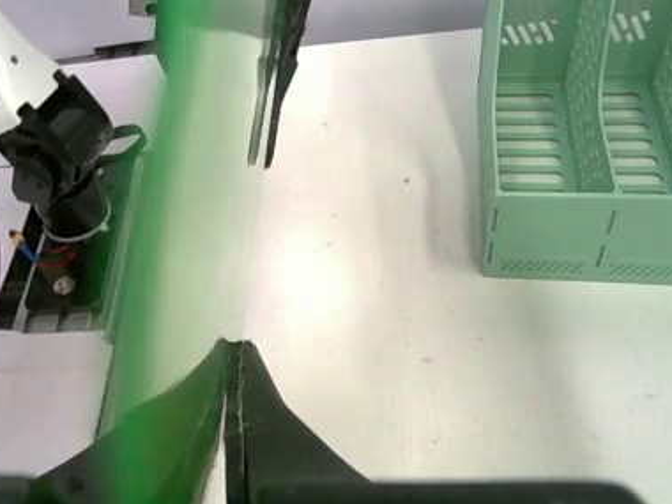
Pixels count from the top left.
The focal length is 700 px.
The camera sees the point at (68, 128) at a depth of 21.1 inches.
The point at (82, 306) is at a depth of 22.5 inches.
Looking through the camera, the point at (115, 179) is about 26.5 inches away.
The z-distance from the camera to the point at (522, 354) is 20.6 inches.
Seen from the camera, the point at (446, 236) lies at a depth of 24.0 inches.
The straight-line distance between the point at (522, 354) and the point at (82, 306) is 14.1 inches.
